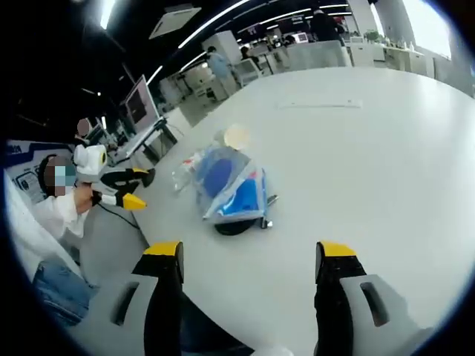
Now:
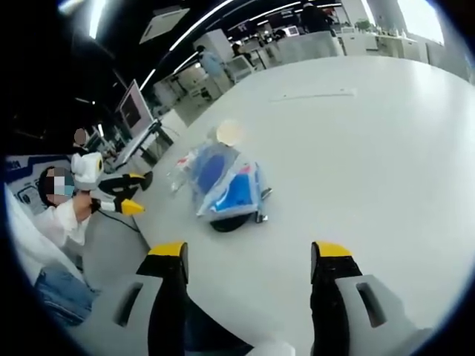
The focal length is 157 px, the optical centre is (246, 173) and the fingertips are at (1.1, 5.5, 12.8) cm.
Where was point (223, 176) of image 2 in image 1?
[232, 181]
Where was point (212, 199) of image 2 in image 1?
[220, 202]
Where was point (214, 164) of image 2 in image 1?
[221, 167]
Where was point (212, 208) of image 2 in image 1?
[219, 211]
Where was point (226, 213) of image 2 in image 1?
[232, 218]
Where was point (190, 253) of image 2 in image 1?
[185, 253]
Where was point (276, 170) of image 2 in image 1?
[282, 176]
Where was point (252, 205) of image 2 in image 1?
[258, 210]
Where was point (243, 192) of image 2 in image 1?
[249, 197]
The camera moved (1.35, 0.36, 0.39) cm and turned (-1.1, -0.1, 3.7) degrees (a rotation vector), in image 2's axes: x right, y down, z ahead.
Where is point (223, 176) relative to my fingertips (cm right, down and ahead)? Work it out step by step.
Same point in image 1: (232, 181)
Lens distortion: small
Without the rotation = (232, 181) rotated by (1.1, 0.1, -3.7) degrees = (233, 179)
Parallax in x = 233 - 223 = 10 px
Pixels from centre = 233 - 246 = -13 px
Depth = (focal length * move right - pixels from centre * move ahead) / parallax = (157 * 1.35 - (-13) * 0.39) / 10 = (211.95 - (-5.07)) / 10 = 217.02 / 10 = 21.7 cm
Right of the camera = (x - centre x) * depth / focal length = (223 - 246) * 21.7 / 157 = -3.2 cm
Down from the camera = (y - centre y) * depth / focal length = (176 - 173) * 21.7 / 157 = 0.4 cm
From the fingertips = (right, down, depth) - fingertips = (-3.2, 0.4, 21.7) - (1.1, 5.5, 12.8) = (-4.3, -5.1, 8.9) cm
Between the fingers? no
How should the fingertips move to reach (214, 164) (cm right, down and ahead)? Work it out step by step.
Same point in image 1: (221, 167)
Lens distortion: small
Without the rotation = (221, 167) rotated by (1.1, 0.1, -3.7) degrees = (221, 166)
Parallax in x = 221 - 214 = 7 px, too small to triangulate
Estimated depth ~ 28.8 cm
Right of the camera = (x - centre x) * depth / focal length = (214 - 246) * 28.8 / 157 = -5.9 cm
Down from the camera = (y - centre y) * depth / focal length = (164 - 173) * 28.8 / 157 = -1.7 cm
From the fingertips = (right, down, depth) - fingertips = (-5.9, -1.7, 28.8) - (1.1, 5.5, 12.8) = (-7.0, -7.2, 16.0) cm
Between the fingers? no
